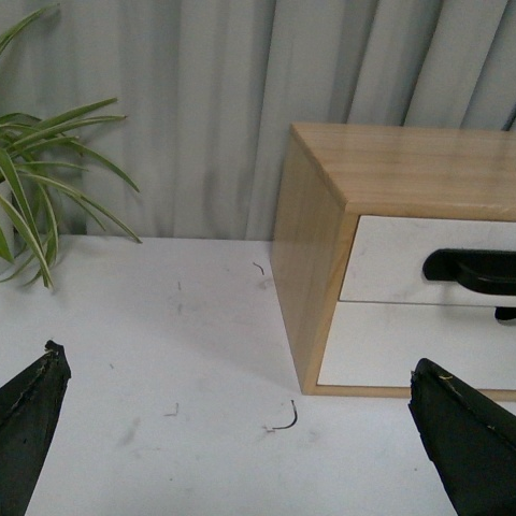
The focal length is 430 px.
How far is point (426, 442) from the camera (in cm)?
9.4
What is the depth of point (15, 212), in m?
0.482
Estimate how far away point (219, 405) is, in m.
0.411
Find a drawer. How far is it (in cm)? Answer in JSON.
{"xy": [391, 246], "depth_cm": 33.3}
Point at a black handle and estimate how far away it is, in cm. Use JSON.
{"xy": [501, 273], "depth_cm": 32.6}
